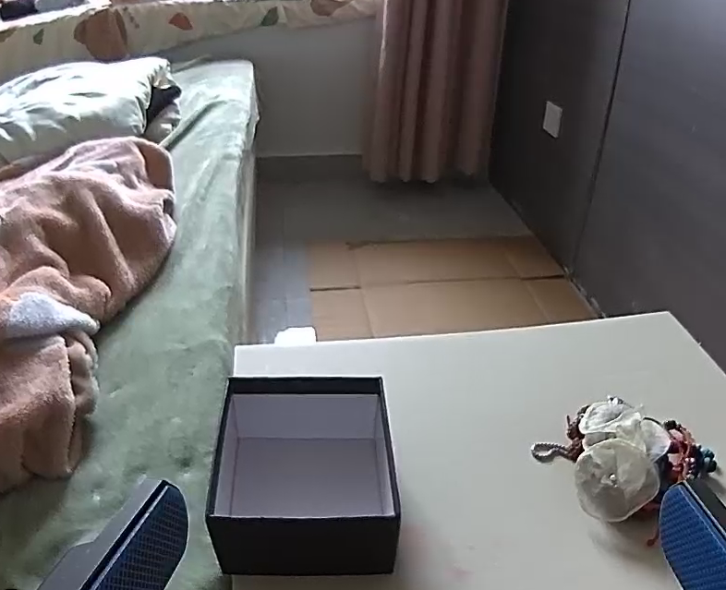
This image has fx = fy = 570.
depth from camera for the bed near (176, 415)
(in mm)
416 mm

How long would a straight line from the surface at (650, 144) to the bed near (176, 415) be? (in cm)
105.7 cm

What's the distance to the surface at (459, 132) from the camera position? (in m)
1.833 m

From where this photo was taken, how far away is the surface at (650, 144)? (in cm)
105.0 cm

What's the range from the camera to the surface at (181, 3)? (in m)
1.564 m

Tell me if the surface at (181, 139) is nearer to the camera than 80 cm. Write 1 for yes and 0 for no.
0

